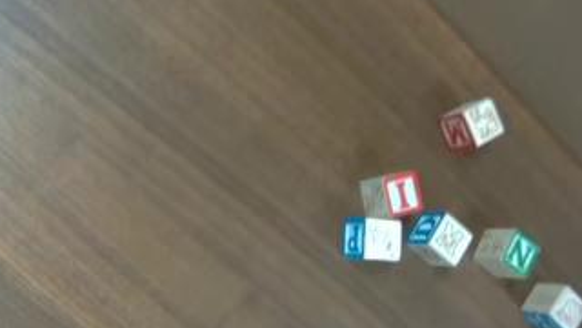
Q1. Tell me the distance between the spot at (x=519, y=283) and the spot at (x=551, y=239). (Unit: centimeters)
A1. Around 5.4 cm.

Q2. depth check: the spot at (x=551, y=239) vs the spot at (x=133, y=327), which is farther
A2. That's the spot at (x=551, y=239).

Q3. From the spot at (x=502, y=170), how far is the spot at (x=511, y=184)? (Unit: centimeters)
A3. Roughly 1.5 cm in a straight line.

Q4. Distance of the spot at (x=364, y=228) relative to the spot at (x=573, y=299)? (Unit: centimeters)
A4. The distance is about 19.8 cm.

